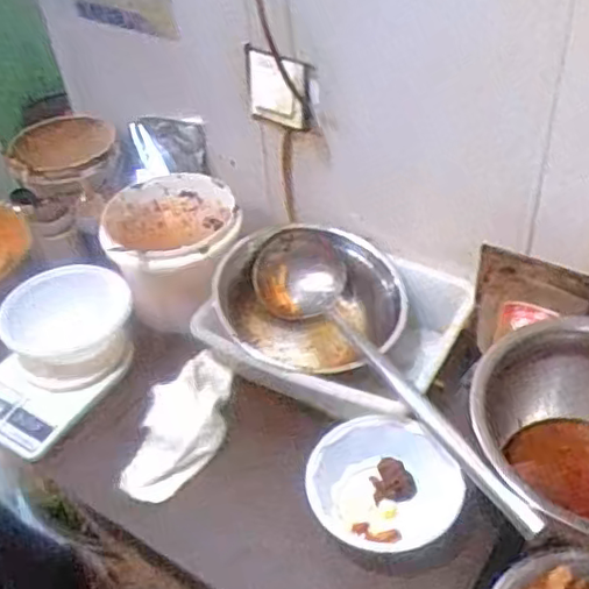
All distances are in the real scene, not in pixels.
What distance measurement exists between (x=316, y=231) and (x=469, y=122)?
0.26m

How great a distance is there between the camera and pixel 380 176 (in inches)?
42.06

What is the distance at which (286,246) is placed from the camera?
1.01 metres

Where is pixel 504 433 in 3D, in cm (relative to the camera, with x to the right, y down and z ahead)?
(24.2, 16.0, 83.2)

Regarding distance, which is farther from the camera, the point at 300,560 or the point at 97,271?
the point at 97,271

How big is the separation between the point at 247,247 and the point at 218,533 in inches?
15.34

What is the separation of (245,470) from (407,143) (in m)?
0.50

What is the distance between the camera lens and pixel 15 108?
7.179 ft

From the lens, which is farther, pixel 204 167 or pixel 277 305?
pixel 204 167

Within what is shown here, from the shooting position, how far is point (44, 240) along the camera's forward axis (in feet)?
3.51

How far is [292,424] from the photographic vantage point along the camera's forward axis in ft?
3.06

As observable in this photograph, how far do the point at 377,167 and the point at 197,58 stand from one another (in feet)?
1.02

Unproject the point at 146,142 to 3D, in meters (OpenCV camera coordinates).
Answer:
(-0.242, -0.248, 1.189)

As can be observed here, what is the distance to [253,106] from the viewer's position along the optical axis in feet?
3.29

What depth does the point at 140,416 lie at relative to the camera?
950mm

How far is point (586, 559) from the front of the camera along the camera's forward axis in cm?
67.5

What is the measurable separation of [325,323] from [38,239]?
17.31 inches

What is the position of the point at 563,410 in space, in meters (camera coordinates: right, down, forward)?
(0.317, 0.136, 0.846)

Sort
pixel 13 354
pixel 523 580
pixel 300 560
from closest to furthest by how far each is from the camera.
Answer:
pixel 523 580 → pixel 300 560 → pixel 13 354

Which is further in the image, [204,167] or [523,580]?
[204,167]

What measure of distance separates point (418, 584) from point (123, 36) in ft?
2.93

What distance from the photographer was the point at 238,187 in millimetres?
1162

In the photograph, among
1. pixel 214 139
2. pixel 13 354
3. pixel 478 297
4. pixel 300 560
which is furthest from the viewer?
pixel 214 139
